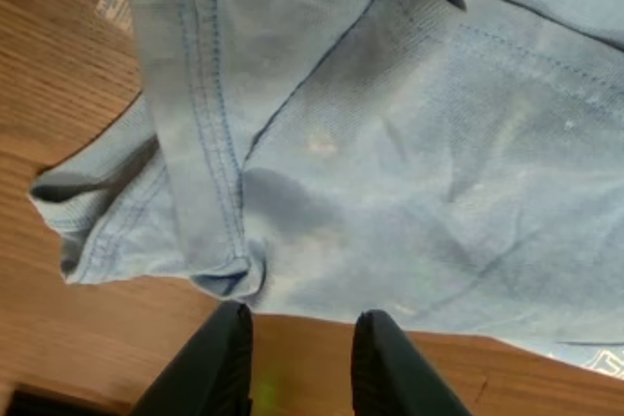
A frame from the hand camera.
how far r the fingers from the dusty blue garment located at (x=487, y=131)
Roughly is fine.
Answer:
roughly 90 millimetres
